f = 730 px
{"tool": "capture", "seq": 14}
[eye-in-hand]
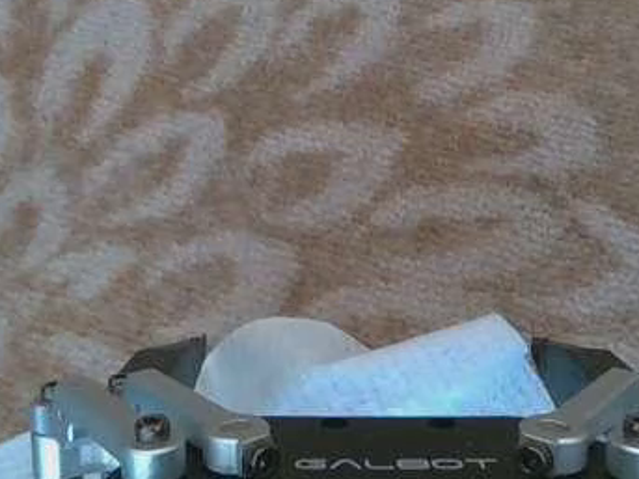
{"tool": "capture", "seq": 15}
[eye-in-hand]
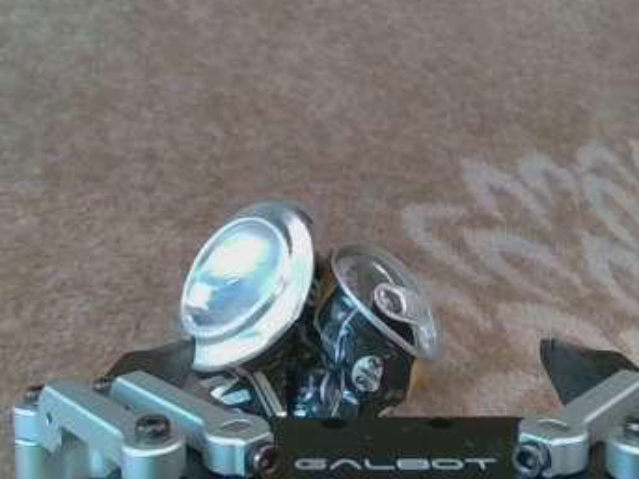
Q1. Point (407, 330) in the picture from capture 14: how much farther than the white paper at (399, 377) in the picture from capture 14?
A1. Point (407, 330) in the picture from capture 14 is 4.0 cm farther back.

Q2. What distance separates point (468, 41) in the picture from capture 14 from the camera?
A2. The depth is 26.2 cm.

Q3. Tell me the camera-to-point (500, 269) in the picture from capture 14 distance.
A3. Its depth is about 23.7 cm.

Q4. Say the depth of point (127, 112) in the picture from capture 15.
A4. Point (127, 112) in the picture from capture 15 sits about 35.0 cm away.

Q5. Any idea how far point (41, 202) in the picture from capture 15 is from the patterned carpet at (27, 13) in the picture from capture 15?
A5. Just about 13.5 cm.

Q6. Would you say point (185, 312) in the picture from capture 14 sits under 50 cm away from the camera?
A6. yes

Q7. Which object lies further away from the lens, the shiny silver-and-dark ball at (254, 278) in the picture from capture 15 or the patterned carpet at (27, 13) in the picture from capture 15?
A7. The more distant is the patterned carpet.

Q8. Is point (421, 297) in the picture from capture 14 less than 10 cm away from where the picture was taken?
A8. no

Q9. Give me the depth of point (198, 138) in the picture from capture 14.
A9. Roughly 25.8 cm.

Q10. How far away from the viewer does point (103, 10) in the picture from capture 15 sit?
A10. Maybe 39.8 cm.

